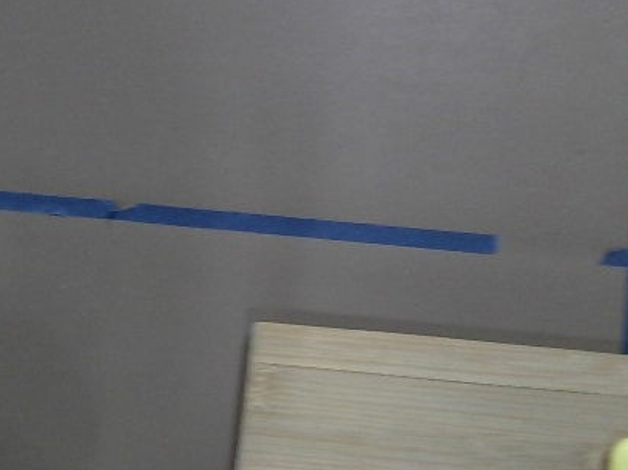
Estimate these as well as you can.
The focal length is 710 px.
Q1. Pixel (x=181, y=221) is how far from the camera? Measure in cm. A rough figure will do.
A1. In camera coordinates, pixel (x=181, y=221) has a depth of 36 centimeters.

Q2. How far does the camera sit from pixel (x=545, y=467)? Measure in cm. A rough figure will do.
A2. The depth of pixel (x=545, y=467) is 35 centimeters.

Q3. What's the camera depth reading for pixel (x=244, y=102)? Measure in cm. A rough figure will do.
A3. The distance from the camera to pixel (x=244, y=102) is 37 centimeters.

